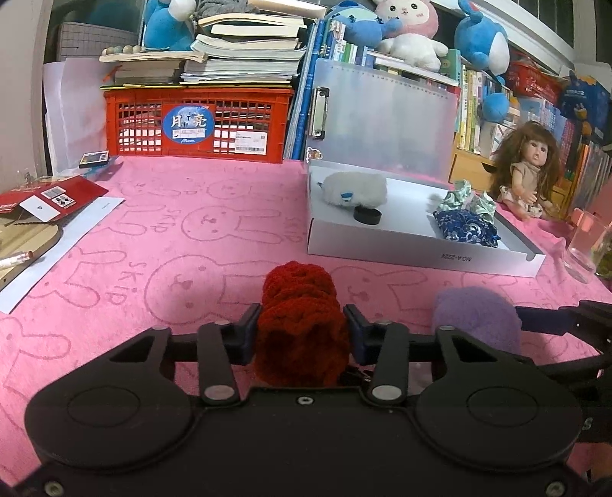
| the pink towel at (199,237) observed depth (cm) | 25.8 |
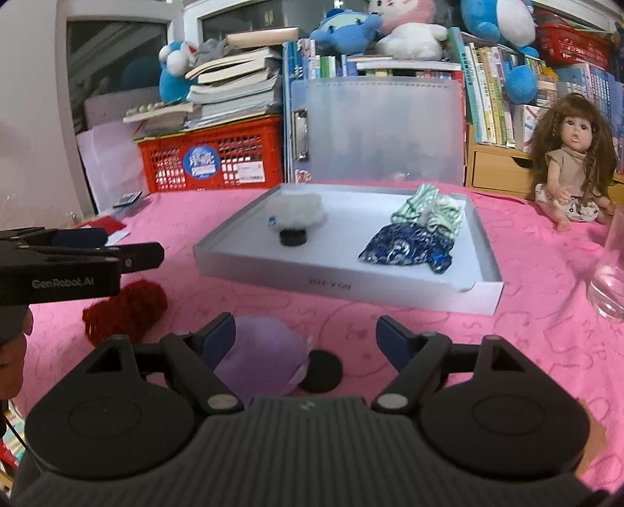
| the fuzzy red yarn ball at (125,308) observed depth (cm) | 20.0 |
